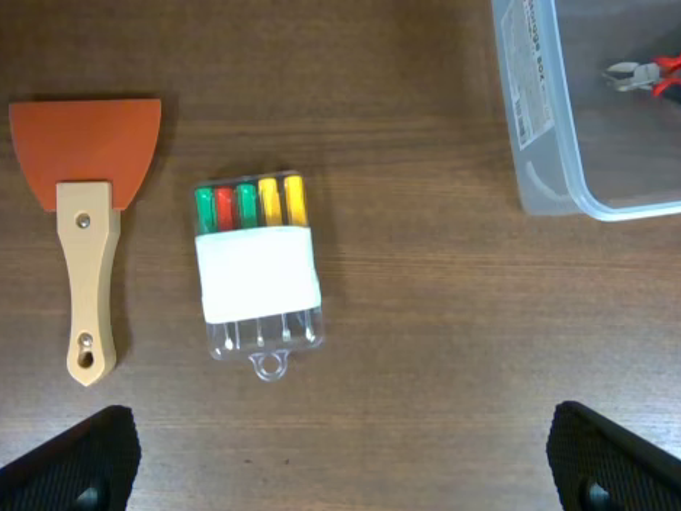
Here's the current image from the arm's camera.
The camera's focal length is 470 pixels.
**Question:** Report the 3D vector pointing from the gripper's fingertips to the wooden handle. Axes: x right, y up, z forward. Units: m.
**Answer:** -0.162, 0.062, 0.202

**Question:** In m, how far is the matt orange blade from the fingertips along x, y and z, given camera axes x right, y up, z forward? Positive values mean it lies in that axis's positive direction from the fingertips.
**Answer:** -0.168, 0.112, 0.203

